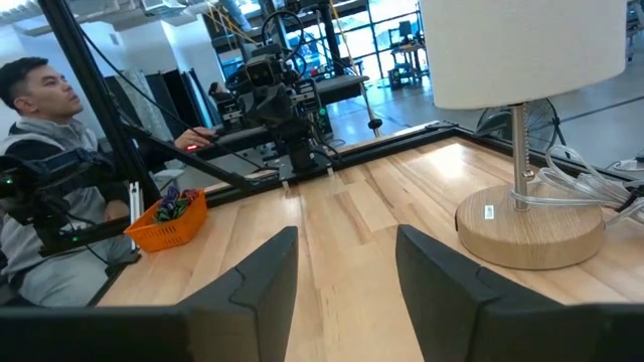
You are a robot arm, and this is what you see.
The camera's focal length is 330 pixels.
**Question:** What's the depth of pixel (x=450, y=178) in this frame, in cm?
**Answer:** 56.5 centimeters

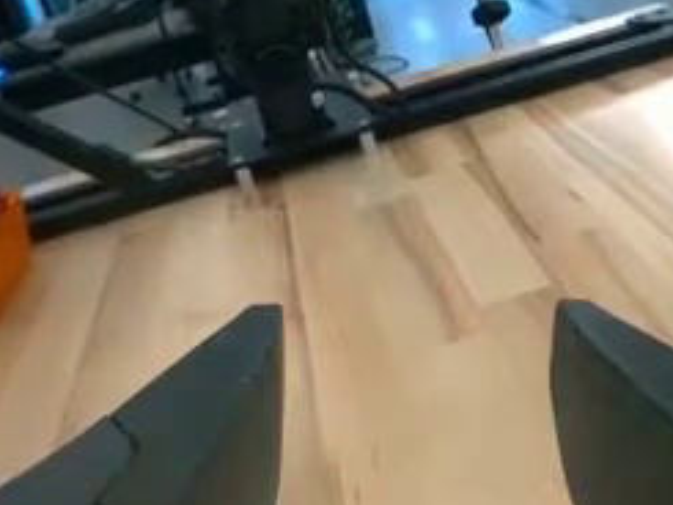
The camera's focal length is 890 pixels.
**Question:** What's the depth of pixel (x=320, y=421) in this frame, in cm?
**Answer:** 42.3 centimeters

